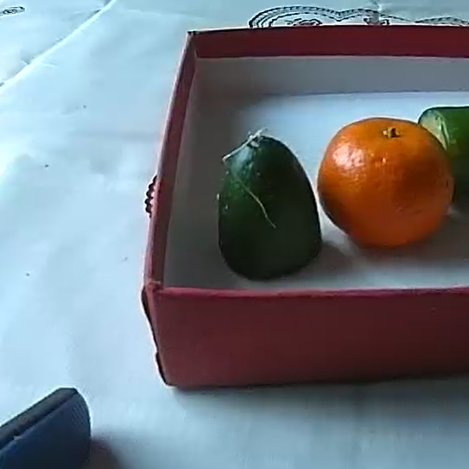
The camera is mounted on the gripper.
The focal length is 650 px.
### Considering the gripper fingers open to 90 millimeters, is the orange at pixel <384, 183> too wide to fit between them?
nope

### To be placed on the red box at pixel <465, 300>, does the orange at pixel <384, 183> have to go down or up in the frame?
down

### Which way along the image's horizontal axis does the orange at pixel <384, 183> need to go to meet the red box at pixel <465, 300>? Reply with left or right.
right

